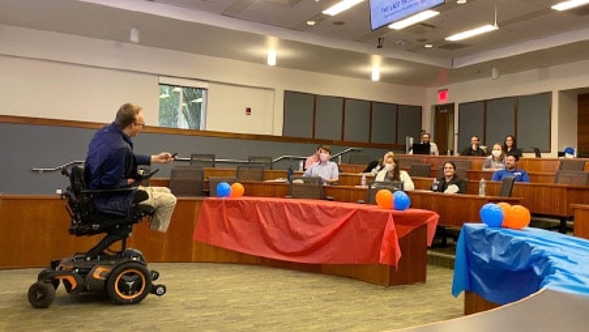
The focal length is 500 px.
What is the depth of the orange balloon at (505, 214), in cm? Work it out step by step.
Edge pixels: (501, 202), (506, 227)
Actual size ≈ 16.3 cm
Apparent size = √((506 - 501)² + (227 - 202)²) = 25 px
Depth = focal length · actual size / apparent size = 500 · 16.3 / 25 = 326.0 cm
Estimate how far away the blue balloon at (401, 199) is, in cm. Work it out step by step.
Edge pixels: (401, 190), (401, 210)
Actual size ≈ 17.1 cm
Apparent size = 210 - 190 = 20 px
Depth = focal length · actual size / apparent size = 500 · 17.1 / 20 = 427.5 cm
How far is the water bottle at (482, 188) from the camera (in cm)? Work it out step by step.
Edge pixels: (482, 178), (481, 196)
Actual size ≈ 21.7 cm
Apparent size = √((482 - 481)² + (196 - 178)²) = 18 px
Depth = focal length · actual size / apparent size = 500 · 21.7 / 18 = 602.8 cm
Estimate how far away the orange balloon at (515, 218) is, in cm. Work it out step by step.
Edge pixels: (504, 217), (530, 217)
Actual size ≈ 16.7 cm
Apparent size = 530 - 504 = 26 px
Depth = focal length · actual size / apparent size = 500 · 16.7 / 26 = 321.2 cm
